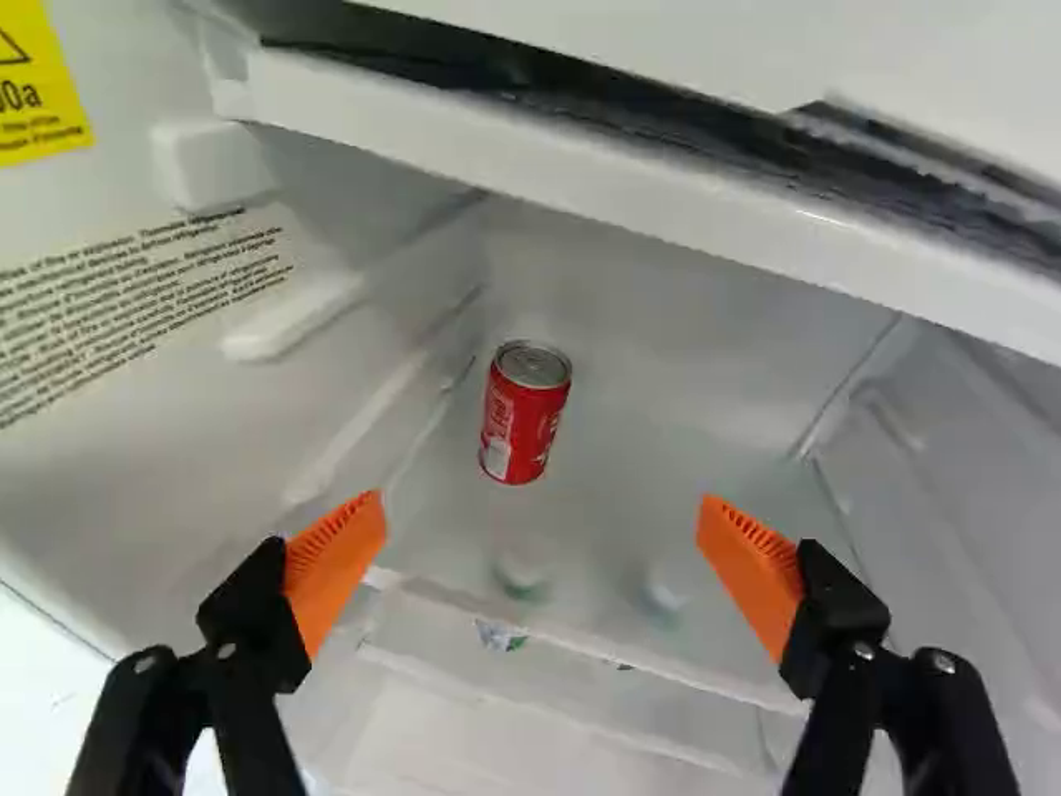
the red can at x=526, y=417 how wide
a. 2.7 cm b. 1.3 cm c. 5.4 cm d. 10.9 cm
c.
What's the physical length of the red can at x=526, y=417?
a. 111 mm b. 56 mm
a.
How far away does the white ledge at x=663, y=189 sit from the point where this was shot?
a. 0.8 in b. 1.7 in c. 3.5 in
c.
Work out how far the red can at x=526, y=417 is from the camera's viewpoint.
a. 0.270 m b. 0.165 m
a.
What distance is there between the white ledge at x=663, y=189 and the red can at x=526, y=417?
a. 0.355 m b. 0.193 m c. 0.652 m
b.
